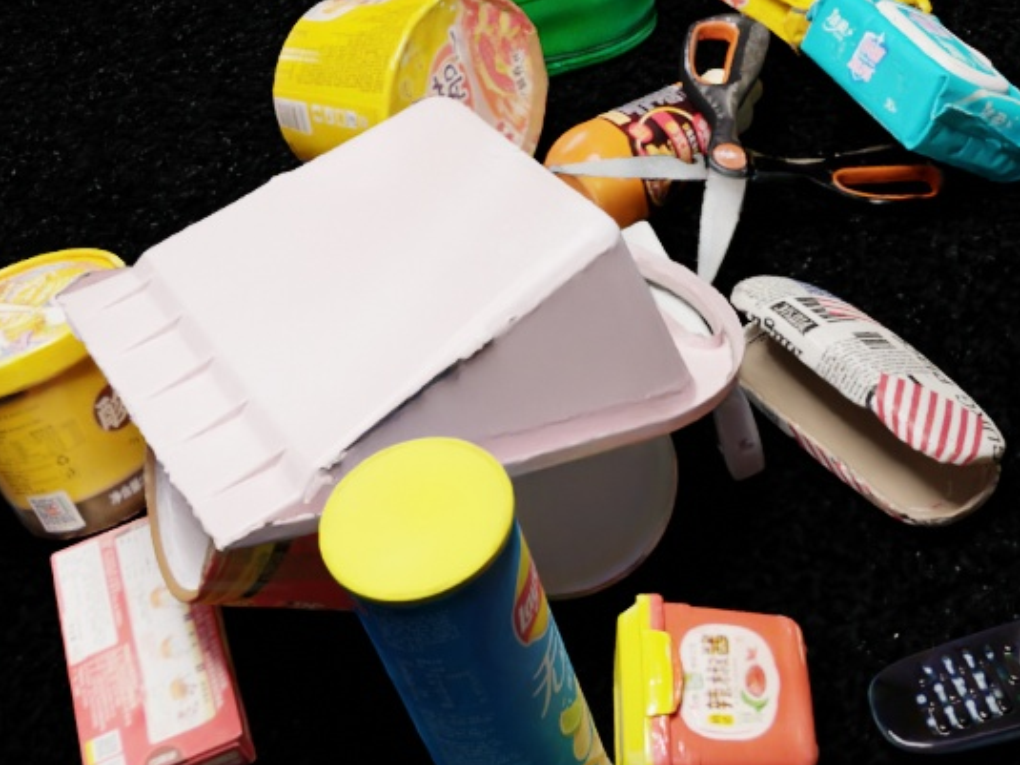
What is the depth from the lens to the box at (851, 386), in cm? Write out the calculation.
Edges: (731, 291), (988, 499)
True span across the line of sight: about 15.9 cm
Apparent span = sqrt((988 - 731)^2 + (499 - 291)^2) = 331 px
Focal length: about 1750 px
Distance = focal length * true span / apparent span = 1750 * 15.9 / 331 = 84.1 cm
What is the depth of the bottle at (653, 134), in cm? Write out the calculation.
Edges: (613, 220), (760, 83)
True span across the line of sight: about 11.5 cm
Apparent span = sqrt((760 - 613)^2 + (220 - 83)^2) = 201 px
Distance = focal length * true span / apparent span = 1750 * 11.5 / 201 = 100.1 cm
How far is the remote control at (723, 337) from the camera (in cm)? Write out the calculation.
Edges: (647, 222), (758, 473)
True span across the line of sight: about 14.0 cm
Apparent span = sqrt((758 - 647)^2 + (473 - 222)^2) = 274 px
Distance = focal length * true span / apparent span = 1750 * 14.0 / 274 = 89.4 cm
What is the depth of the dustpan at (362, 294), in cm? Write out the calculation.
Edges: (171, 484), (654, 236)
True span across the line of sight: about 24.5 cm
Apparent span = sqrt((654 - 171)^2 + (484 - 236)^2) = 543 px
Distance = focal length * true span / apparent span = 1750 * 24.5 / 543 = 79.0 cm
